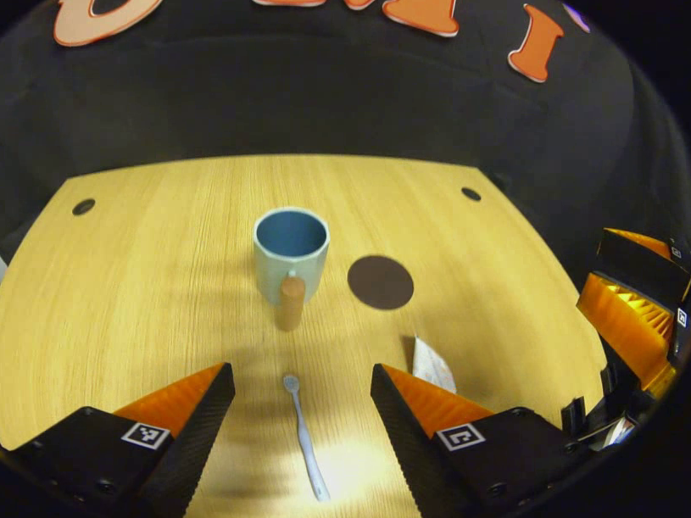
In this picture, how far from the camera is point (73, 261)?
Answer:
24.8 centimeters.
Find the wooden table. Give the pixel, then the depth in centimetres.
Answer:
(142, 281), 26.8 centimeters
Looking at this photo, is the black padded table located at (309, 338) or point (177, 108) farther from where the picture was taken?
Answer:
This photo doesn't show any black padded table.
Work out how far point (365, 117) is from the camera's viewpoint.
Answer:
52.1 centimeters.
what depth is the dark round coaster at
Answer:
34.6 centimeters.
